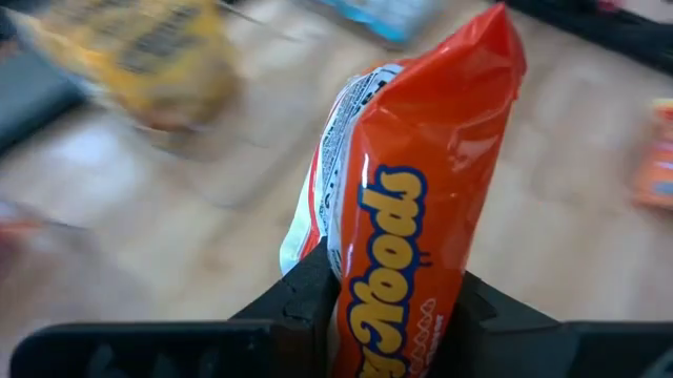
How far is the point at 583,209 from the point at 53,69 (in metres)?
0.623

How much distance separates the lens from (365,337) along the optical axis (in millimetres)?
69

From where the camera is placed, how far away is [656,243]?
0.344 m

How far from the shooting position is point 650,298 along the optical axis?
316 mm

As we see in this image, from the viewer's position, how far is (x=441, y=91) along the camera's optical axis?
6.1cm

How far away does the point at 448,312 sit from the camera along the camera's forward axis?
67 millimetres

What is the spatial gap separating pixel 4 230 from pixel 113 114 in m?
0.147

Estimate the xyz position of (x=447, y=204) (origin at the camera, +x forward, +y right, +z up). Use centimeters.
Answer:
(6.2, 1.9, -0.2)

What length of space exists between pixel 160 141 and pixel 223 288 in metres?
0.174

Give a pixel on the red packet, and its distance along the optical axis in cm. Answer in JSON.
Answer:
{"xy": [422, 210], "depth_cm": 6.1}

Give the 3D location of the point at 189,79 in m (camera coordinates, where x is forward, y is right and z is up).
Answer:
(0.347, -0.153, 0.116)

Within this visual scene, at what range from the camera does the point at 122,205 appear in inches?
13.15

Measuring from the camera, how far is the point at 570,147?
39.9cm

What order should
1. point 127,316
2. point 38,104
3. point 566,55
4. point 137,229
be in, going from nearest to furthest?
1. point 127,316
2. point 137,229
3. point 38,104
4. point 566,55

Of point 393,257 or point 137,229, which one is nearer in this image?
point 393,257

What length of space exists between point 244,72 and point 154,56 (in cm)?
13.0

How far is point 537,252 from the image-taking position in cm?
33.3

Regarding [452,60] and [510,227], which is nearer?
[452,60]
